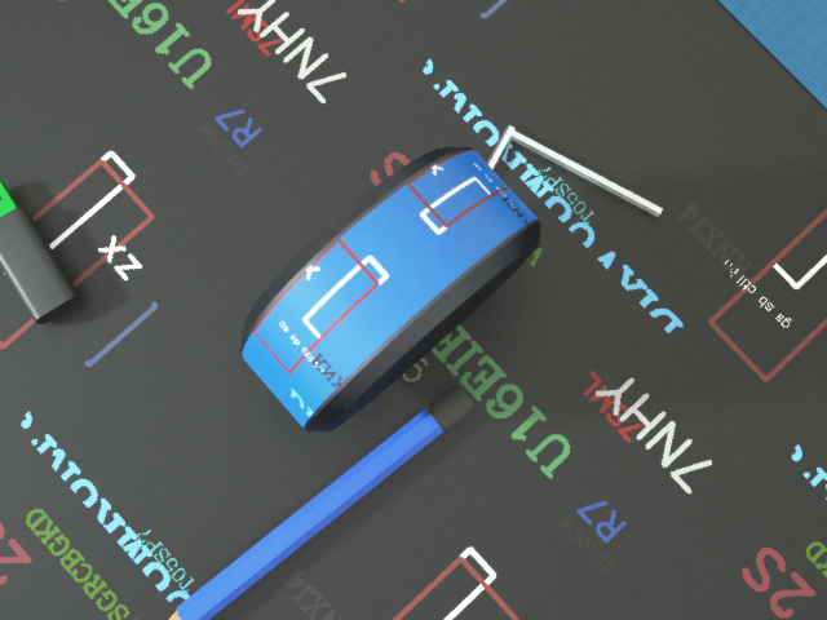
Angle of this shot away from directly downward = 7°
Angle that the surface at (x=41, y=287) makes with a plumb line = 90°
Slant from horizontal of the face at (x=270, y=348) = 53°
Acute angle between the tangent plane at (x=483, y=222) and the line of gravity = 53°
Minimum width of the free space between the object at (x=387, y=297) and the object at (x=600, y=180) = 2 centimetres
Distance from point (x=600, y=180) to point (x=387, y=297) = 12 centimetres
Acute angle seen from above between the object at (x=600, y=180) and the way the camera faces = 66°
